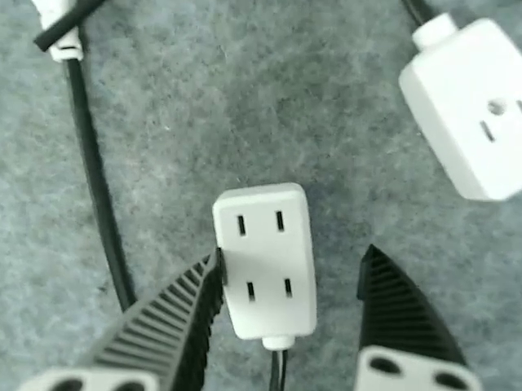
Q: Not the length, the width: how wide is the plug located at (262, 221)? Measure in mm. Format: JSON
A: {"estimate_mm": 27}
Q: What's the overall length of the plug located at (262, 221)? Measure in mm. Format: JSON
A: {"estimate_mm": 56}
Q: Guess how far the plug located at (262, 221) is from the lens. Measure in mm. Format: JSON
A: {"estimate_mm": 112}
